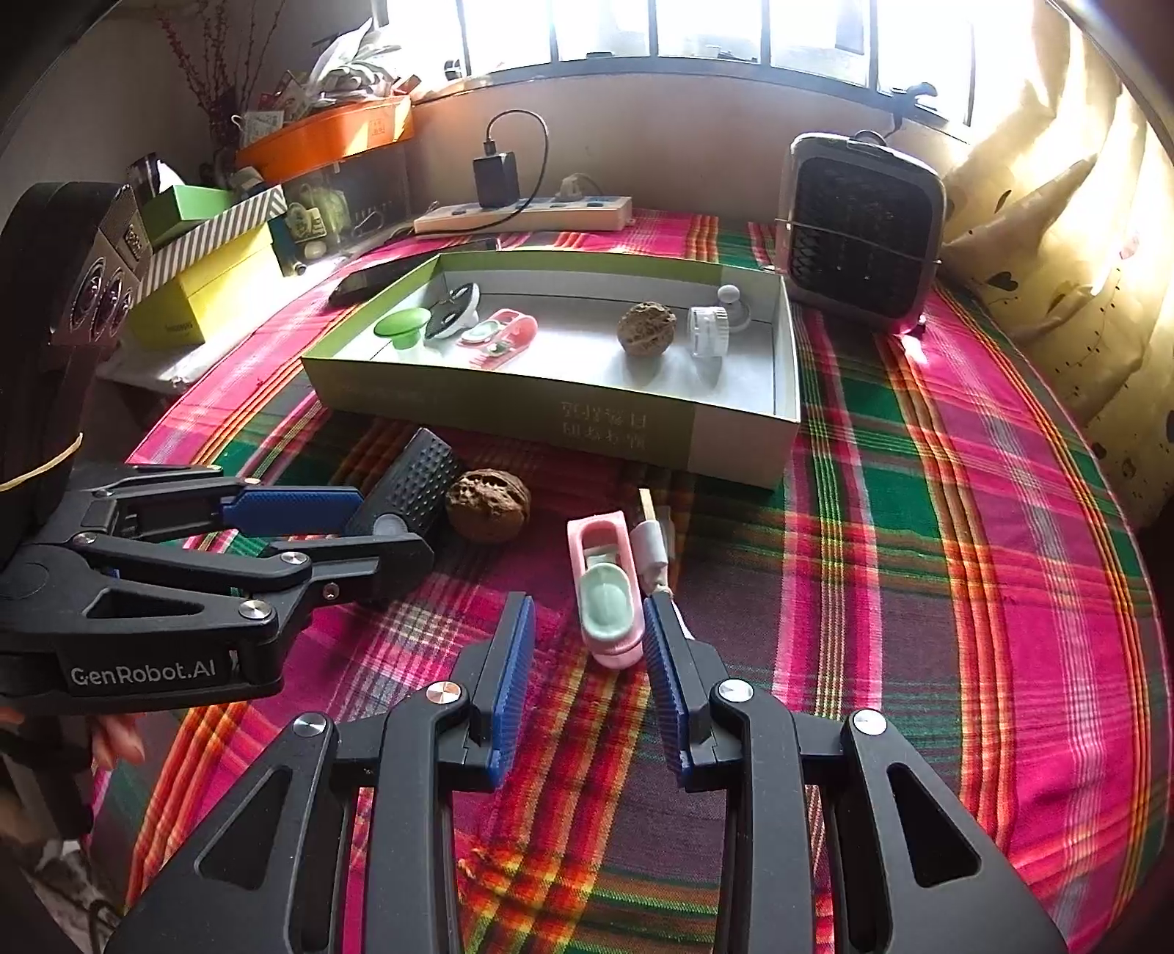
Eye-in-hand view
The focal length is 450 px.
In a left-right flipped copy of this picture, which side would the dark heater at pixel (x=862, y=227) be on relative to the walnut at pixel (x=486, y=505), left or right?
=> left
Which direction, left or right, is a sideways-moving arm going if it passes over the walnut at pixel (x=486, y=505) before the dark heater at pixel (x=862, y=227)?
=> right
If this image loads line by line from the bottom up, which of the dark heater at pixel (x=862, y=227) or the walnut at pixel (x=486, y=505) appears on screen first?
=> the walnut
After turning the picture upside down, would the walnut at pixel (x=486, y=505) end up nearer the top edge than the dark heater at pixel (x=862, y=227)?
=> yes
